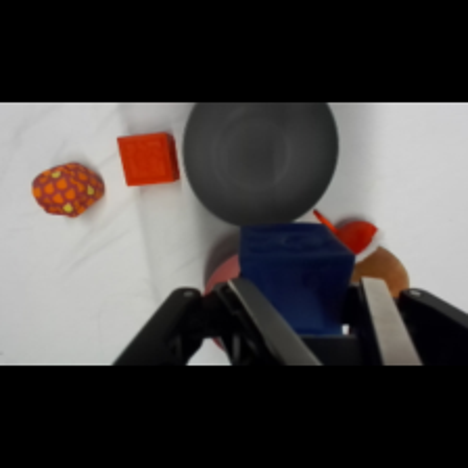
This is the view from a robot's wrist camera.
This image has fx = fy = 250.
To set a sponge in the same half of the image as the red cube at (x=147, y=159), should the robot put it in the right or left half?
left
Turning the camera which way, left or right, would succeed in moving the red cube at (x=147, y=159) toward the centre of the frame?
left
